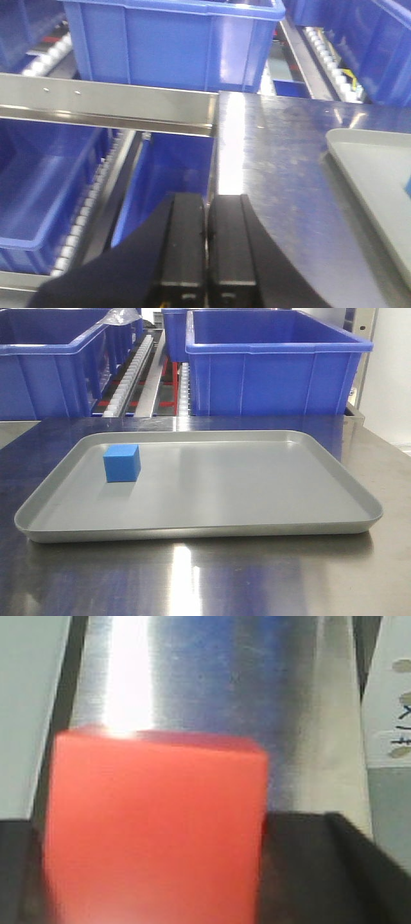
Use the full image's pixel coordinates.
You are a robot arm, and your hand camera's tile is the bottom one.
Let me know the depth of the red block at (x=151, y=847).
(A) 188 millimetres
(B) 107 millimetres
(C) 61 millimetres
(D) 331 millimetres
B

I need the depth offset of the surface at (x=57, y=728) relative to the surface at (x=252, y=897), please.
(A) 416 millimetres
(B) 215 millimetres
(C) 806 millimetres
B

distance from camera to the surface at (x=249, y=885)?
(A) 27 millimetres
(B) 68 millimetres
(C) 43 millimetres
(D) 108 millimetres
D

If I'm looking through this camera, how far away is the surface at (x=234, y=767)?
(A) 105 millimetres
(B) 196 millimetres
A

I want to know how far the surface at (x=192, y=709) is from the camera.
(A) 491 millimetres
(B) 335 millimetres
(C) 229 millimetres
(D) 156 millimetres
B

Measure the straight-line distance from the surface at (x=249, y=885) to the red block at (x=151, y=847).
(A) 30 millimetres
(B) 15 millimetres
B

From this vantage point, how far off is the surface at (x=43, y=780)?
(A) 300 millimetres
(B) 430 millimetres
A

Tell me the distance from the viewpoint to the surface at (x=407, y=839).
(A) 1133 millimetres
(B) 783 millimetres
A

